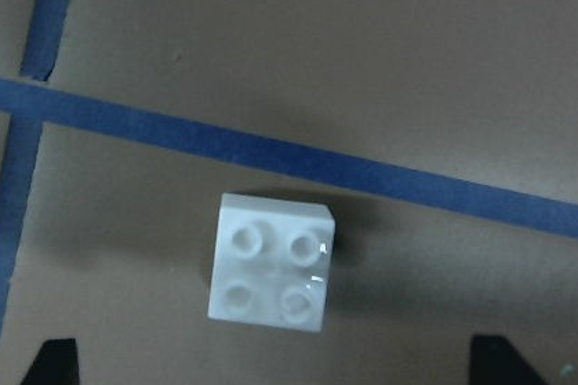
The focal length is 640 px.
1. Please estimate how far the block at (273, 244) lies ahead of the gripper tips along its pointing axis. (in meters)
0.017
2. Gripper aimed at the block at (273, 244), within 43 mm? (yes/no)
Yes.
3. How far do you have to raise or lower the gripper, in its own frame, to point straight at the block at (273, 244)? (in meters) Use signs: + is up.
0.021
